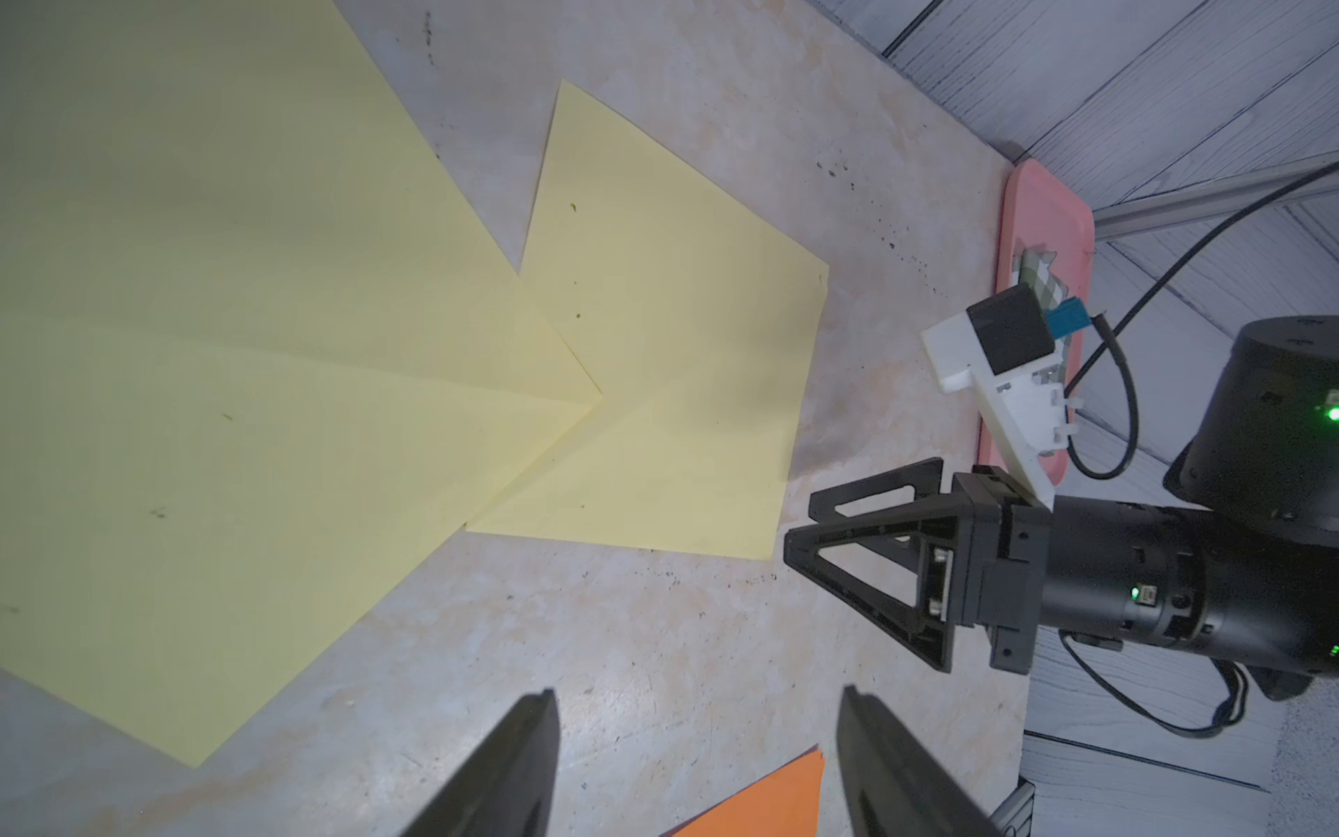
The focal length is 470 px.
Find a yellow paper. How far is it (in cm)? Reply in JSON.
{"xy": [676, 291], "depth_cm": 25.0}
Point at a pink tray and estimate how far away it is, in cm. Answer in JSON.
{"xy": [1048, 219], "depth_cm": 48.1}
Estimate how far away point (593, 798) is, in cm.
24.9
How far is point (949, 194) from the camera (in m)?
0.396
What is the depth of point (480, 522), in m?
0.203
